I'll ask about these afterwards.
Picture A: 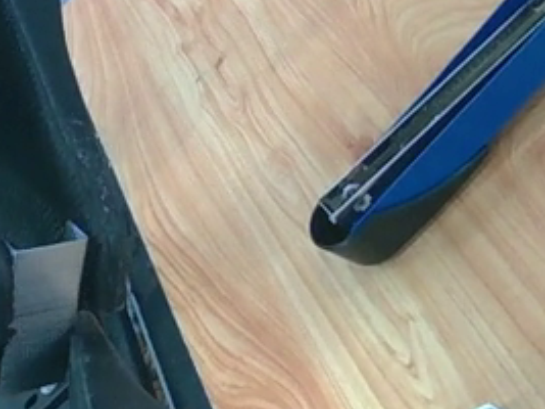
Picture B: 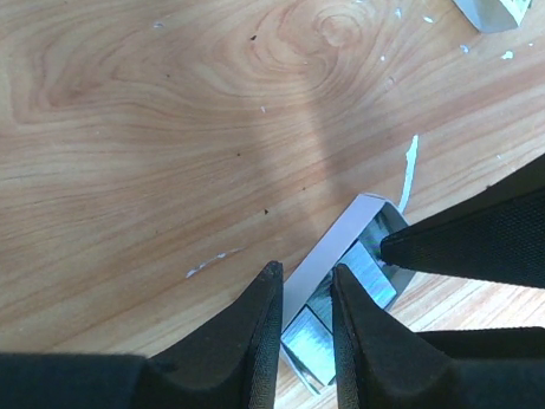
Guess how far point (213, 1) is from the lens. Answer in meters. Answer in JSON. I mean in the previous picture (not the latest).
{"value_m": 0.523}
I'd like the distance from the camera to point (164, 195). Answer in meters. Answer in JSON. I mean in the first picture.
{"value_m": 0.468}
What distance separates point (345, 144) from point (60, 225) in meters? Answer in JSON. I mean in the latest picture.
{"value_m": 0.086}
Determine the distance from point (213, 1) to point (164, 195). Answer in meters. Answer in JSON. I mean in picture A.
{"value_m": 0.129}
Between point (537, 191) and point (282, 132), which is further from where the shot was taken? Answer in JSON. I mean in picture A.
{"value": "point (282, 132)"}
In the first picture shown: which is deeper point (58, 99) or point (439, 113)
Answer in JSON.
{"value": "point (439, 113)"}
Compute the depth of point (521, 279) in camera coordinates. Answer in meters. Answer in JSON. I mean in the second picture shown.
{"value_m": 0.141}
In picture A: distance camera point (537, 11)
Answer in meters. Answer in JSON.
{"value_m": 0.332}
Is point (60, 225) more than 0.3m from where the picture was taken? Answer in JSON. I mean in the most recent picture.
{"value": false}
